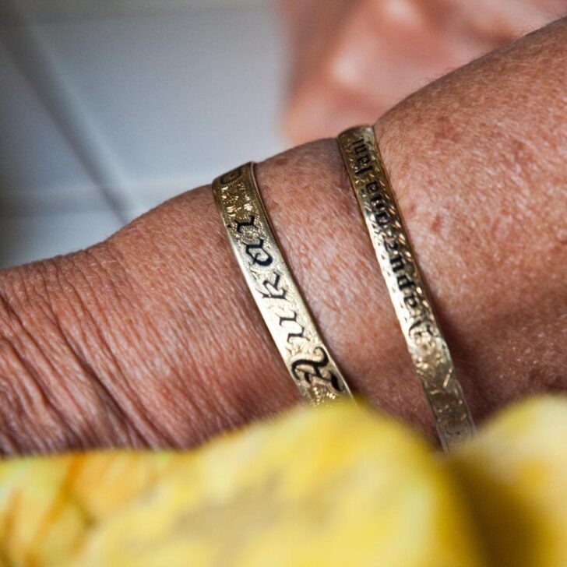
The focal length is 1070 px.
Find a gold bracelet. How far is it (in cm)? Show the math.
Pixel: (406, 285)
Edge pixels: (352, 128), (459, 441)
Size in pixels = √((459 − 352)² + (441 − 128)²) = 331 px
Actual size ≈ 5.5 cm
Distance = focal length × actual size ÷ size in pixels = 1070 × 5.5 ÷ 331 = 17.8 cm
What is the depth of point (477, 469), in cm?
12.4
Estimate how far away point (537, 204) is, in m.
0.176
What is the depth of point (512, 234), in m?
0.177
